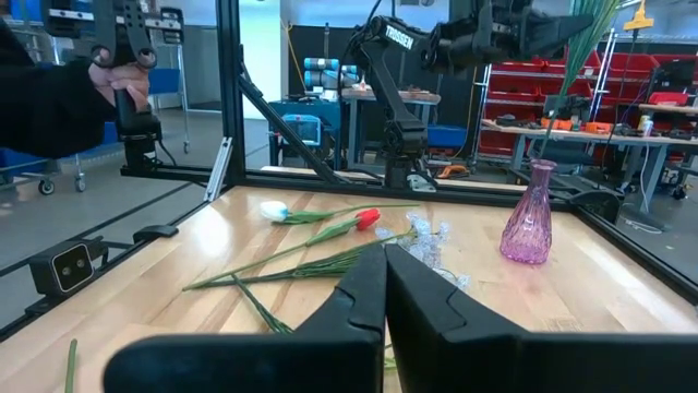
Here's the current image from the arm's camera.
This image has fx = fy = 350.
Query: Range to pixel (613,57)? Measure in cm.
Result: 354 centimetres
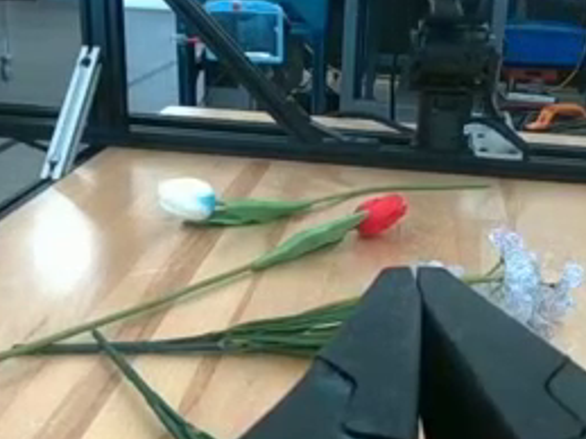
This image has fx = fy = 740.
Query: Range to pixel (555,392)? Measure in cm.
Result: 7 centimetres
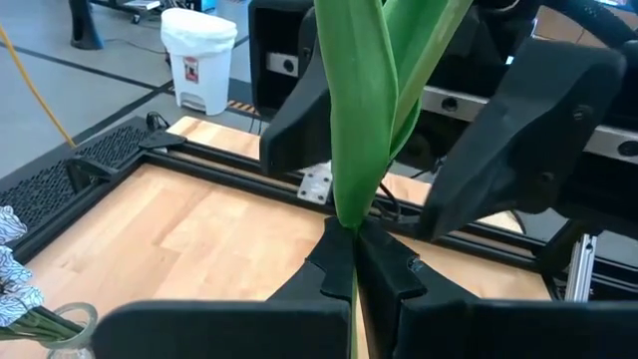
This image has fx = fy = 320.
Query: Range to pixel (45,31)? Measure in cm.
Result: 301 centimetres
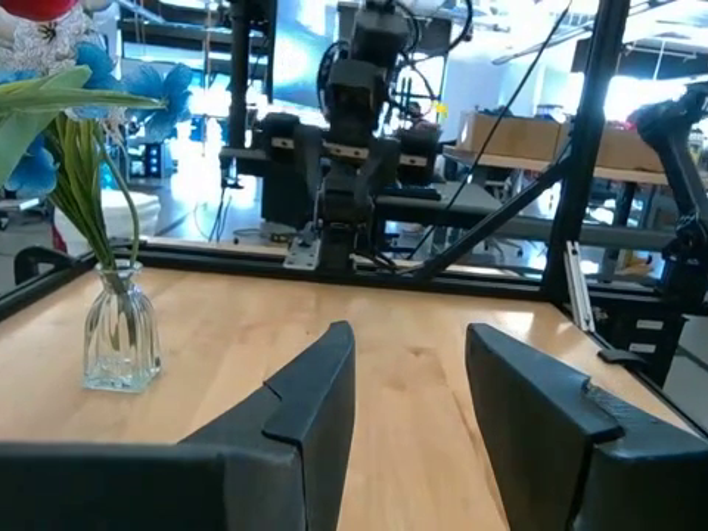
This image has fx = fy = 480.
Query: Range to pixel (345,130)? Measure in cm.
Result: 50 centimetres
